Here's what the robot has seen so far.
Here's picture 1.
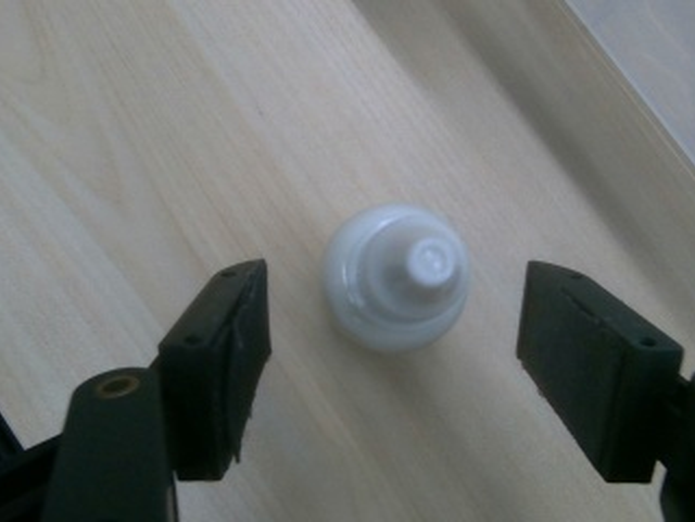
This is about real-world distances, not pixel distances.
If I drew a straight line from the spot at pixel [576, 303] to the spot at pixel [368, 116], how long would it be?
9.1 cm
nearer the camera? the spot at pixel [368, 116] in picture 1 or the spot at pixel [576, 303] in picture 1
the spot at pixel [576, 303] in picture 1
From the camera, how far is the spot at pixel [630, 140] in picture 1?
15.1 cm
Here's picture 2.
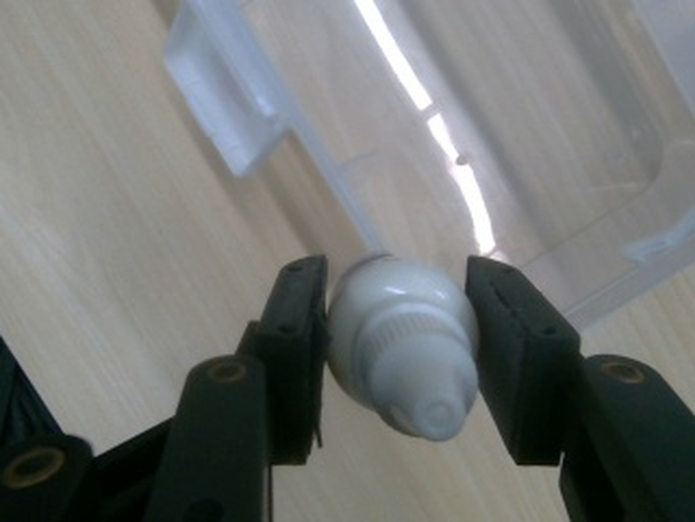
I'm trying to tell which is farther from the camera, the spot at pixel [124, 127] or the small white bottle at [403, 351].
the spot at pixel [124, 127]
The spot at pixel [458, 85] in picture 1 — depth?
15.1 cm
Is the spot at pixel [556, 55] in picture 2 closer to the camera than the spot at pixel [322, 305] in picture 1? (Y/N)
N
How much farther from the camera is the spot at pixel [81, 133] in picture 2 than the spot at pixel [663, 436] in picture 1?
20.4 cm
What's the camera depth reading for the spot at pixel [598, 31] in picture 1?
15.4 cm
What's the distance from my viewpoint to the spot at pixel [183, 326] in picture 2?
28.1 cm
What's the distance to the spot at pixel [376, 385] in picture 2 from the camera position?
7.6 cm
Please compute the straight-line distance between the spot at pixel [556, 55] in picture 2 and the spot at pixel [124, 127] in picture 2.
25.5 cm
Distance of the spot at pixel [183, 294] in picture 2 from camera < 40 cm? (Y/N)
Y
